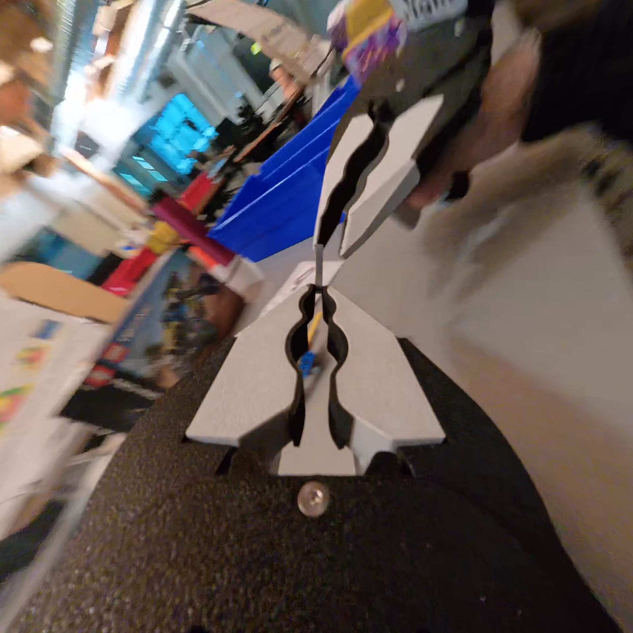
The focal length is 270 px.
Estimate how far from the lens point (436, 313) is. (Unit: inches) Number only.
8.4
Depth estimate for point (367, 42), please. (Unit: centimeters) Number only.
52.5
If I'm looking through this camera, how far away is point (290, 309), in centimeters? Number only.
11.3
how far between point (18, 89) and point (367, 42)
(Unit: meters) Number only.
6.203
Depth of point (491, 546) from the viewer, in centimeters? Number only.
4.4
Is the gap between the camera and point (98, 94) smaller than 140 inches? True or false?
false
